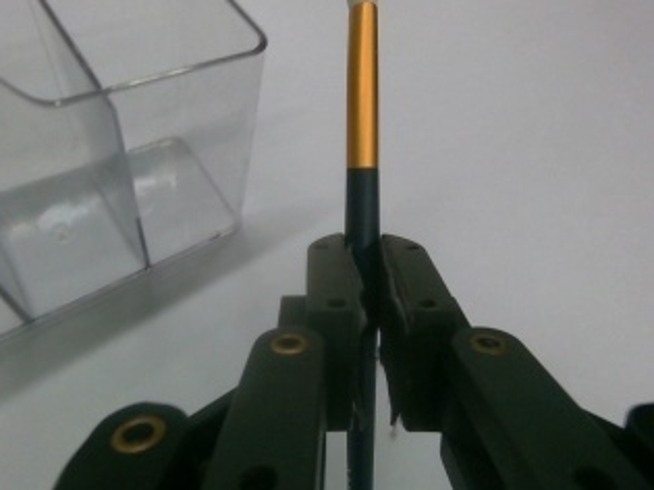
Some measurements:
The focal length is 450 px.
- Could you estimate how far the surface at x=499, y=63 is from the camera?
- It's about 11.7 inches away.
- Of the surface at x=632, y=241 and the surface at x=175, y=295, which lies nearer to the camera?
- Going with the surface at x=175, y=295.
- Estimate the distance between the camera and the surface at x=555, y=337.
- 7.7 inches from the camera.
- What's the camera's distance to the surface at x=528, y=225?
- It's roughly 8.9 inches from the lens.
